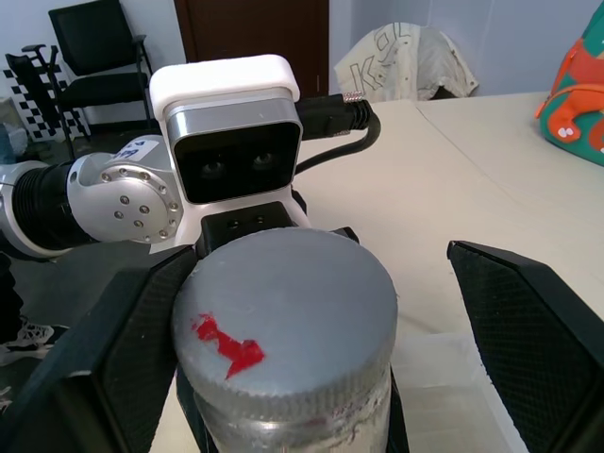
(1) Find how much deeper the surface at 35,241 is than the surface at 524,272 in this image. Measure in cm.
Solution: 17.7 centimetres
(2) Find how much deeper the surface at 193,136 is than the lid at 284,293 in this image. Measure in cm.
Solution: 3.3 centimetres
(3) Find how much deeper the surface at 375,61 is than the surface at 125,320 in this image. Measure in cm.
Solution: 125.2 centimetres
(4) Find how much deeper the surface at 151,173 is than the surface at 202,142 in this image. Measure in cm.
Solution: 10.7 centimetres
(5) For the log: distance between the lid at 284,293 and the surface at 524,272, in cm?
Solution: 4.8 centimetres
